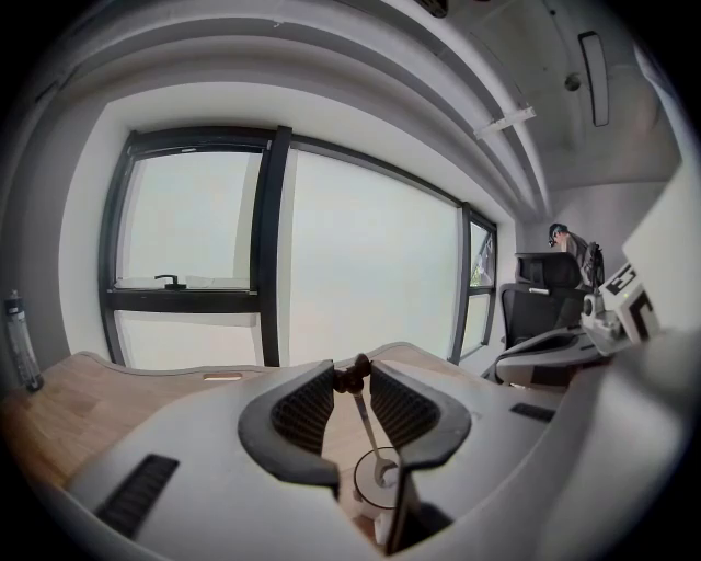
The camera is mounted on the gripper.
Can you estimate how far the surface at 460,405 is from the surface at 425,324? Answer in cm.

~144.5 centimetres

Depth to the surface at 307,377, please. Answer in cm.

~7.3 centimetres

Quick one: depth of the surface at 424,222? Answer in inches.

~48.8 inches

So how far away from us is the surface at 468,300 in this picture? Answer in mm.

~1468 millimetres

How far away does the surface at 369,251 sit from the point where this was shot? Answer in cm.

~102.8 centimetres

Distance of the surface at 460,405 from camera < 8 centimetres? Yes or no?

yes

